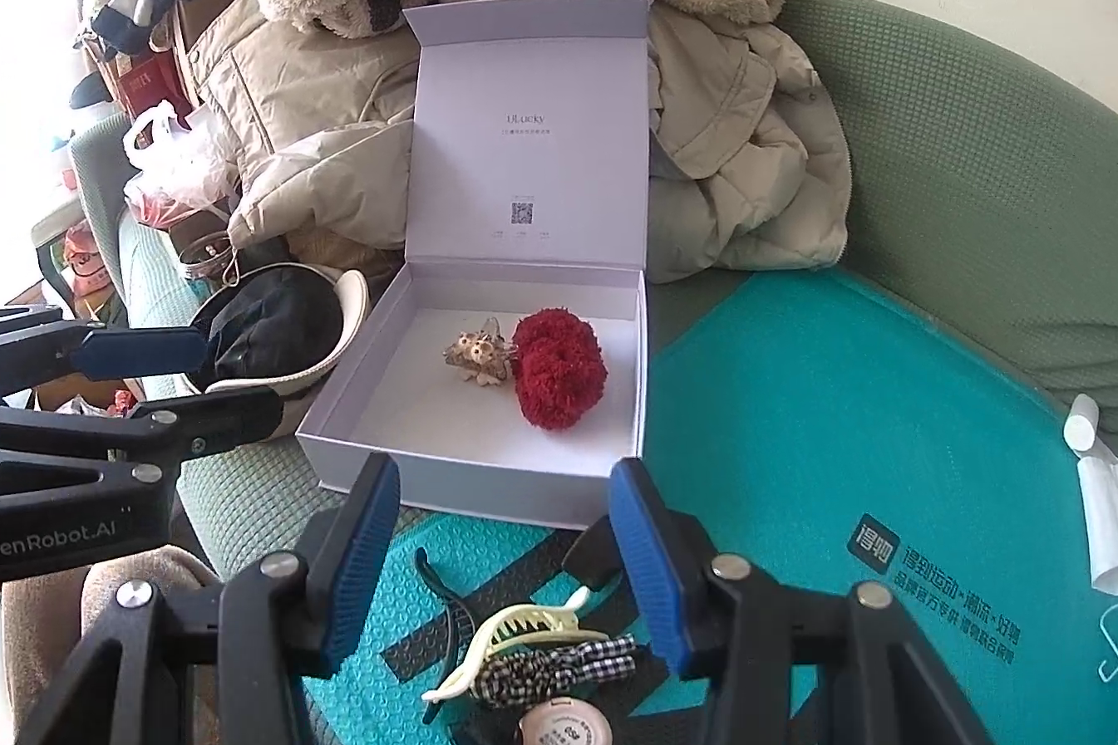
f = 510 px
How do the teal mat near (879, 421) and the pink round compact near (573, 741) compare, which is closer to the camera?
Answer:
the pink round compact
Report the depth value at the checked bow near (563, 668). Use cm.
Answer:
approx. 22.5 centimeters
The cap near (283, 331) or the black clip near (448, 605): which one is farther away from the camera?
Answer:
the cap
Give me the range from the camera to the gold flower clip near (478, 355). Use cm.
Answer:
approx. 39.2 centimeters
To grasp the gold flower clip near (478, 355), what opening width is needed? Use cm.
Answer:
approx. 4.7 centimeters
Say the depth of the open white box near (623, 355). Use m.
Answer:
approx. 0.434 meters
